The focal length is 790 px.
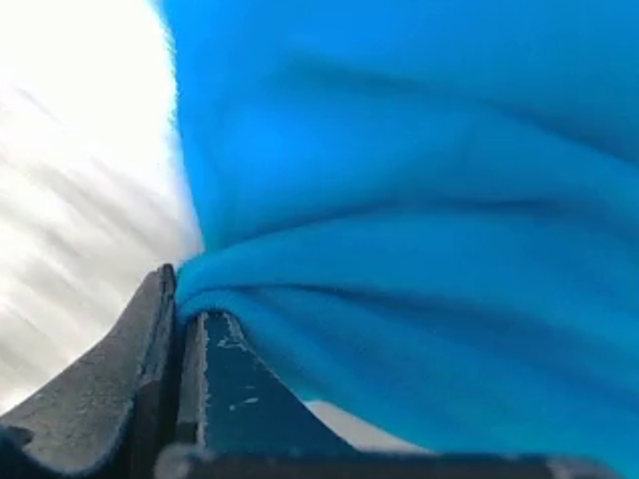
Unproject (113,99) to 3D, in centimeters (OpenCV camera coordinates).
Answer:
(-4.8, -3.3, 18.0)

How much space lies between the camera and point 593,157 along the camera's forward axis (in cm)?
17.0

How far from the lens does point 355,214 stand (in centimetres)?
17.6

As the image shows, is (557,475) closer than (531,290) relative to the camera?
Yes

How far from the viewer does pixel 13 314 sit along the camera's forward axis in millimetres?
205

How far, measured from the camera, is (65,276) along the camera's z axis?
0.653 ft

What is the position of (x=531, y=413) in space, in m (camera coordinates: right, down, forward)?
(0.048, 0.040, 0.189)

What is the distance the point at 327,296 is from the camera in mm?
177

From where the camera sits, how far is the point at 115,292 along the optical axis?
0.200 m

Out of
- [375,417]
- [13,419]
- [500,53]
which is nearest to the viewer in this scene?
[13,419]

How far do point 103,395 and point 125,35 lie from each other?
0.110 metres

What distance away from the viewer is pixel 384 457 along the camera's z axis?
0.114ft

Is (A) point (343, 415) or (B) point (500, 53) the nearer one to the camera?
(B) point (500, 53)

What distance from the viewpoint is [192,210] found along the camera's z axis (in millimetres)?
189

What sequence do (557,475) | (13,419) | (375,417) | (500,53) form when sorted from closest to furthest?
(557,475), (13,419), (500,53), (375,417)

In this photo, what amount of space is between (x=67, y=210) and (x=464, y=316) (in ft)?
0.322

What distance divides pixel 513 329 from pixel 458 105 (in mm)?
51

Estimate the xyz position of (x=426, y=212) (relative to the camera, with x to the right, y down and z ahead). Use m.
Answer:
(0.023, -0.006, 0.175)

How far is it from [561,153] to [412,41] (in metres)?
0.039

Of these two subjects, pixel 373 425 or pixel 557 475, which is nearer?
pixel 557 475

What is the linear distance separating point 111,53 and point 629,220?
0.118 metres

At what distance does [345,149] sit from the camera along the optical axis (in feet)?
0.551

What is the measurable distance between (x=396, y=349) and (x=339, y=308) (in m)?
0.016
